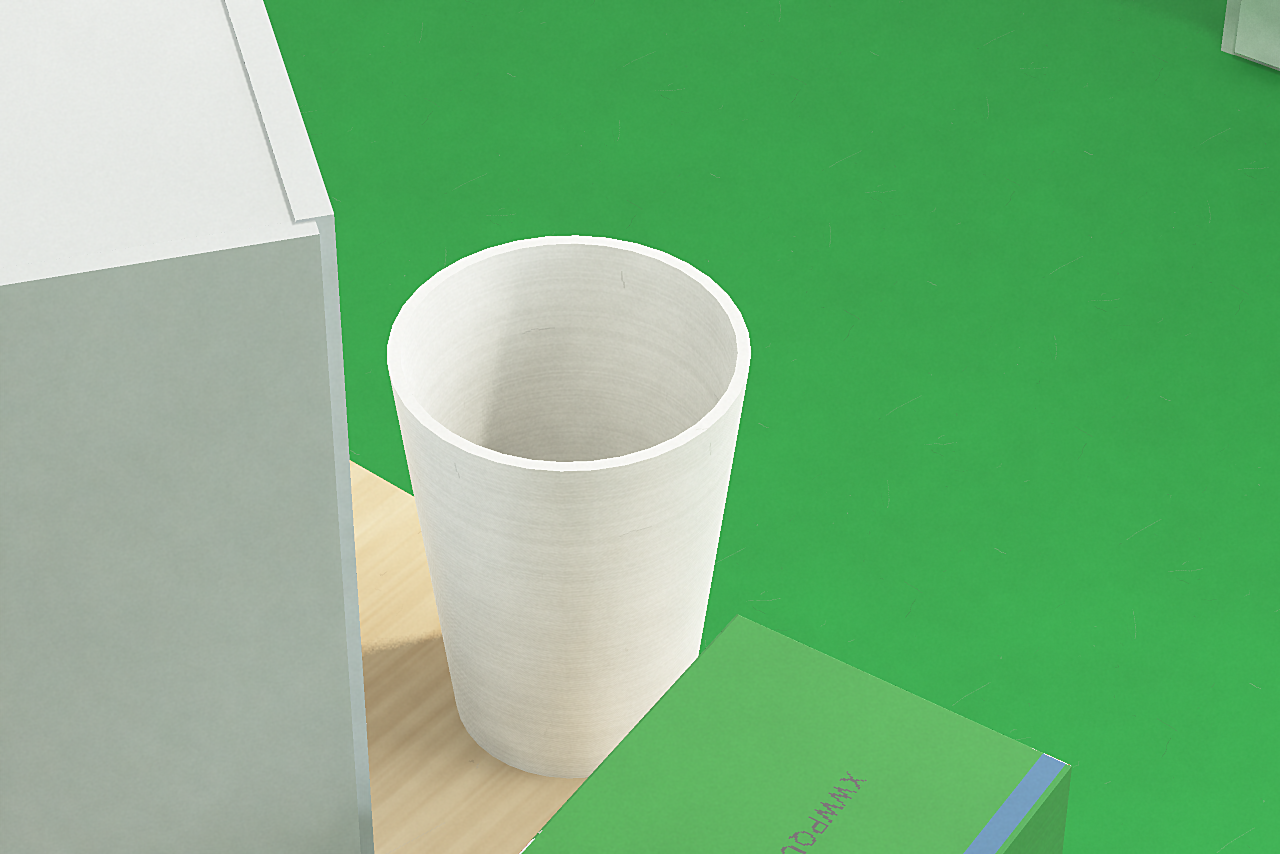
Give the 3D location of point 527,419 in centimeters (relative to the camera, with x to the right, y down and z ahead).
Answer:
(-2.7, -0.2, 93.3)

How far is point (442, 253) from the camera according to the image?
2.297 m

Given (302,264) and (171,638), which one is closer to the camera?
(302,264)

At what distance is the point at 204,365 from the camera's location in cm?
58.6

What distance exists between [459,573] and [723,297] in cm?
8.8

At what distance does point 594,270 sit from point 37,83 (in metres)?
0.319

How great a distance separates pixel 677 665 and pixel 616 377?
2.78 inches

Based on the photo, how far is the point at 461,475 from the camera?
0.860 metres

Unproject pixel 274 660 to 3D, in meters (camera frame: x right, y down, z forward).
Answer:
(-0.060, 0.038, 0.630)

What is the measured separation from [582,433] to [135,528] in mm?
341

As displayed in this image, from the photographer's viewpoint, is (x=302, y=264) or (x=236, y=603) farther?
(x=236, y=603)

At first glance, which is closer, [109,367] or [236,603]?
[109,367]

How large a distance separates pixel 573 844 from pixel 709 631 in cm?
142.2

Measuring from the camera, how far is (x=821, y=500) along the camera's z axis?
7.005 feet

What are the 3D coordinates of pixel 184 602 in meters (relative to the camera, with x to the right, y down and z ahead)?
(-0.073, 0.028, 0.616)

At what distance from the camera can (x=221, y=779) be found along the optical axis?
25.38 inches

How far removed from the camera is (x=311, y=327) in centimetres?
58.6

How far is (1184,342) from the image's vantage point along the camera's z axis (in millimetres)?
2237

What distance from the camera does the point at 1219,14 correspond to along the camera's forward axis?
2482 millimetres

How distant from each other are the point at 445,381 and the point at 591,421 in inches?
1.72

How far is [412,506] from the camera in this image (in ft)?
3.288
